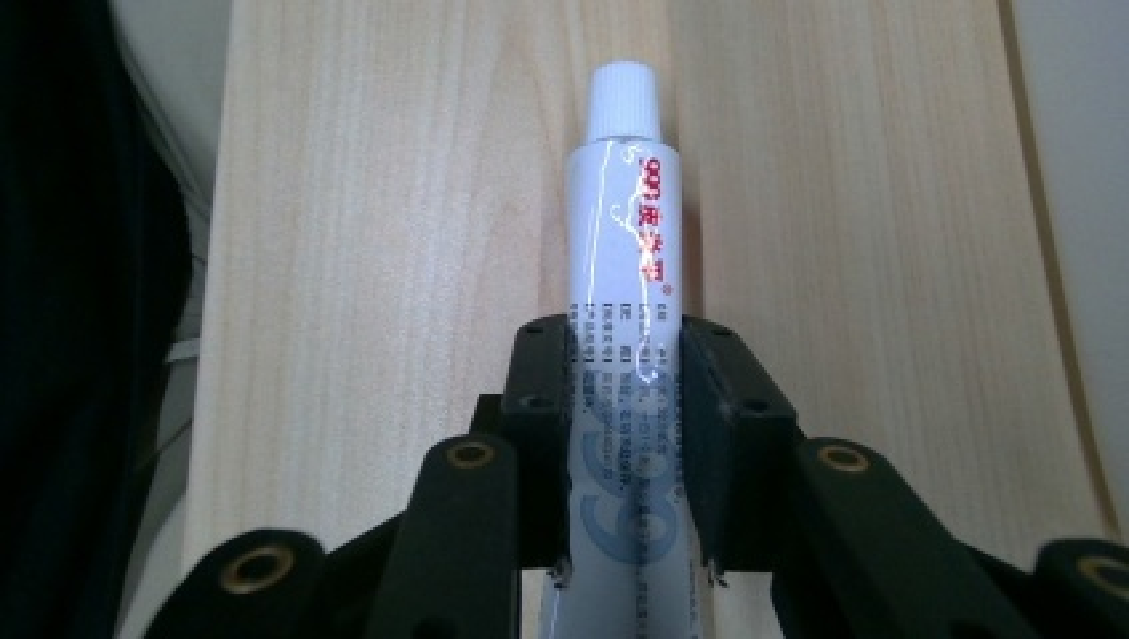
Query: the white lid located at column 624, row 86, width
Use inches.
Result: 0.4
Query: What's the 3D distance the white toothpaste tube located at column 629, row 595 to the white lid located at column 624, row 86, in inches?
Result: 3.0
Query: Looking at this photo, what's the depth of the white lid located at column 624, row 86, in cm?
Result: 9.3
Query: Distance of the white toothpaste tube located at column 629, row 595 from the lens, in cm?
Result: 7.5
